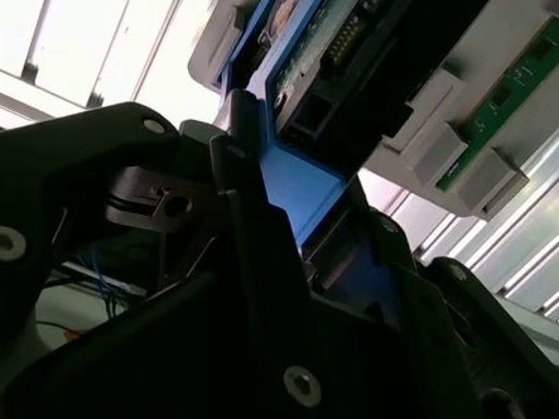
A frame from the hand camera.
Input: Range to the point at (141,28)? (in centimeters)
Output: 26.3
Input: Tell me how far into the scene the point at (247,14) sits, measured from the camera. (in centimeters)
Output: 25.3
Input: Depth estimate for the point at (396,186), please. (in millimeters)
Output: 326
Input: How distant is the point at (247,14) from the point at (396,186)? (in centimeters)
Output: 14.5
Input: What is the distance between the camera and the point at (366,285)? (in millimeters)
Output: 111
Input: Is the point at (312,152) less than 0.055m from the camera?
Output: no
